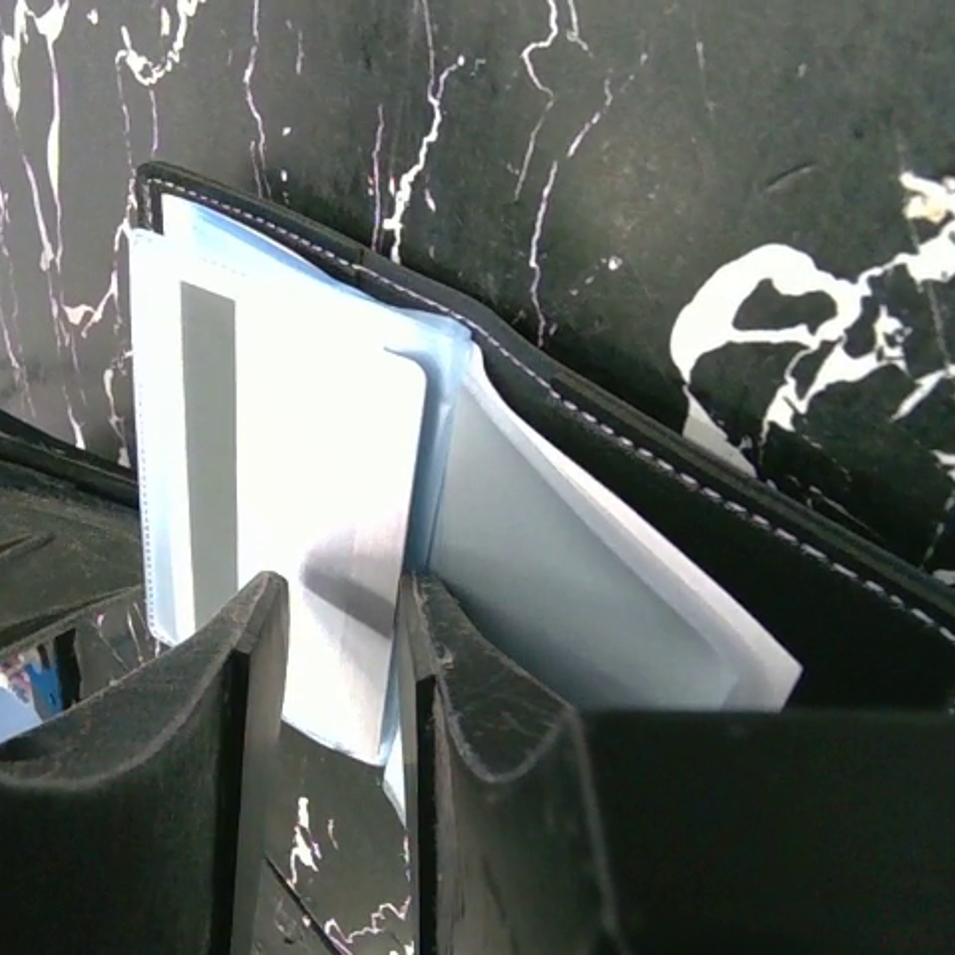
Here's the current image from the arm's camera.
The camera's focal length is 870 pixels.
Q: Do I correct left or right to get aligned with the card holder at pixel [894, 645]?
A: Right
